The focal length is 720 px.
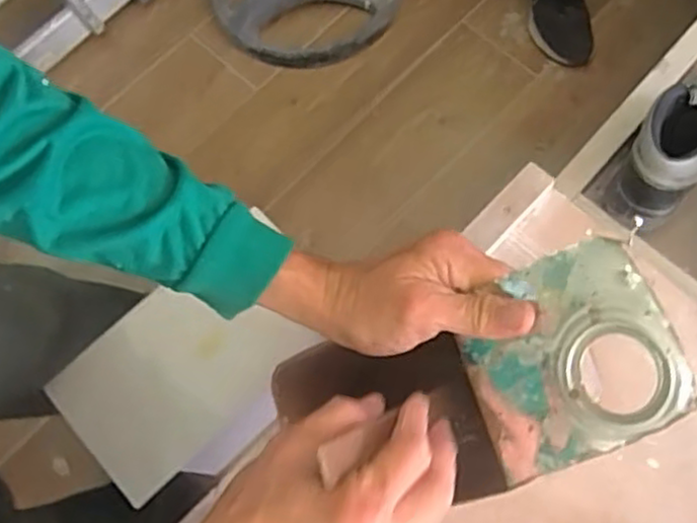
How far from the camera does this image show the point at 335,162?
1339 mm

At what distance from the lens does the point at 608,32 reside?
139.4cm

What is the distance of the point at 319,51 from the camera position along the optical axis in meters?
1.449

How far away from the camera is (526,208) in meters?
0.711

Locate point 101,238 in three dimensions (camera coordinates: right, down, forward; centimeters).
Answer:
(-12.5, -1.2, 38.8)

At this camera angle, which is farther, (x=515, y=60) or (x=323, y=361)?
(x=515, y=60)

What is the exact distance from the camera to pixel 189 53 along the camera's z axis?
1.521m

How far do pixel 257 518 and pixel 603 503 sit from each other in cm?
42.0

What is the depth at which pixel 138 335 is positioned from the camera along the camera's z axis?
3.169ft

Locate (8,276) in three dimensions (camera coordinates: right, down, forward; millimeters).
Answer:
(-380, 15, 869)

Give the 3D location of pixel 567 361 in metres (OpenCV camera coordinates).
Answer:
(0.109, 0.050, 0.351)

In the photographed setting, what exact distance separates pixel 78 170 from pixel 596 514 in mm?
514

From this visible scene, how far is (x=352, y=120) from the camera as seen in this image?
1379 mm

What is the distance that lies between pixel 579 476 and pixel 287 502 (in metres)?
0.406

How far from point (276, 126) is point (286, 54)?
0.562 ft

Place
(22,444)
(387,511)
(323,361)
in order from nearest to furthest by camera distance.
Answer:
(387,511)
(323,361)
(22,444)

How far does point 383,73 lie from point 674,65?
637mm

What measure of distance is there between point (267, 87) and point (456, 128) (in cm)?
39.0

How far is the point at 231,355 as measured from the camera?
946mm

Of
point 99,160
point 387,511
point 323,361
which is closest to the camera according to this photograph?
point 387,511

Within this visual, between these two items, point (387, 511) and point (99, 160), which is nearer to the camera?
point (387, 511)

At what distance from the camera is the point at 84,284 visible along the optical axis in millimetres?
1049
